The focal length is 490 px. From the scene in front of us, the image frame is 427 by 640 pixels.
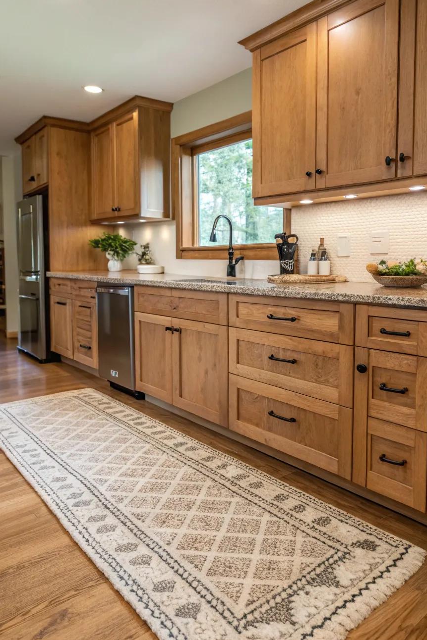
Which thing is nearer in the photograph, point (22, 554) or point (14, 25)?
point (22, 554)

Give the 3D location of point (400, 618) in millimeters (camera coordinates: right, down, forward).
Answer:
(513, 821, 1313)

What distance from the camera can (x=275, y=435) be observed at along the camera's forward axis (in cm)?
230

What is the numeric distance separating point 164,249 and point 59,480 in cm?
259

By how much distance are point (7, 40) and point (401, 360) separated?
3.00 metres

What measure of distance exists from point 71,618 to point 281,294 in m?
1.41

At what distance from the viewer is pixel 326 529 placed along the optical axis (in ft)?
5.77

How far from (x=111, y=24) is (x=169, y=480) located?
8.29 feet

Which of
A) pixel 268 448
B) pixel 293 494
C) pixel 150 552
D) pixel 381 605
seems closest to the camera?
pixel 381 605

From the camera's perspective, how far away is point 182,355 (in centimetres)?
293

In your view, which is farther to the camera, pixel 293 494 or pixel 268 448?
pixel 268 448

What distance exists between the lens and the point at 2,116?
15.3 feet

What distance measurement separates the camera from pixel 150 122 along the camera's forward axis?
13.3ft

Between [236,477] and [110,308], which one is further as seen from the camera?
[110,308]

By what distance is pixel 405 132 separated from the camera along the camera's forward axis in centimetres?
206

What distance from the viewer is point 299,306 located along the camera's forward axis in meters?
2.11

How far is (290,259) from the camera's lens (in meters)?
2.87

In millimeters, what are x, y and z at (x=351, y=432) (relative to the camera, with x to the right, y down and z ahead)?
(551, 448, 1921)

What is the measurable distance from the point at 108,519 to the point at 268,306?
1131 mm

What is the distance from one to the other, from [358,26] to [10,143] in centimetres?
469

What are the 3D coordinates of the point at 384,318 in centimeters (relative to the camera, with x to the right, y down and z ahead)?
(63, -1, 176)

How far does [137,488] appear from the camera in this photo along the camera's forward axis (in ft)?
6.91

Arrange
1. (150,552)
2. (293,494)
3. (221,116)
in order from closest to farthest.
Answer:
1. (150,552)
2. (293,494)
3. (221,116)
